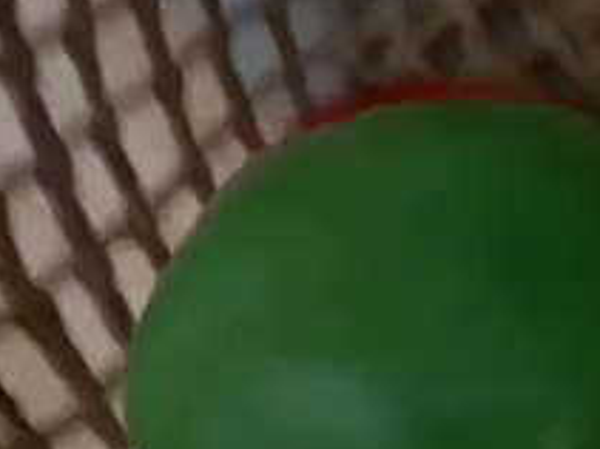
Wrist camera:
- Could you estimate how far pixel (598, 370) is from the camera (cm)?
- roughly 7.7 cm
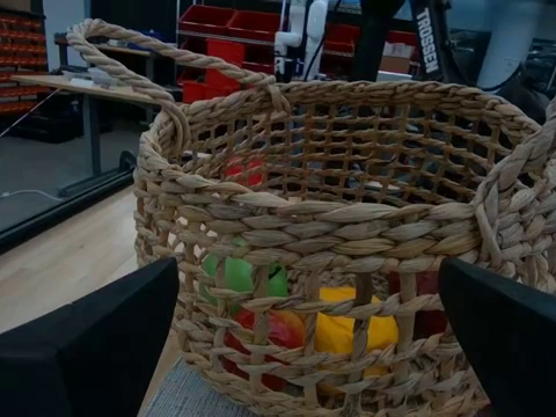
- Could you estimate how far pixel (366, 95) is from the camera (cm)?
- roughly 35.6 cm
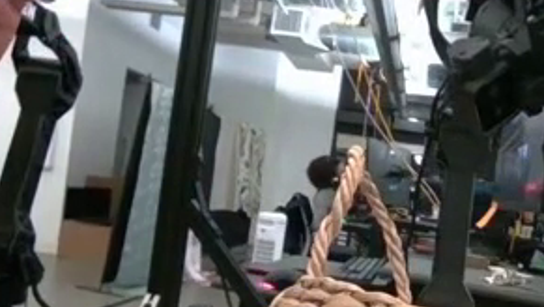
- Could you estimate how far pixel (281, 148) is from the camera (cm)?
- roughly 569.6 cm
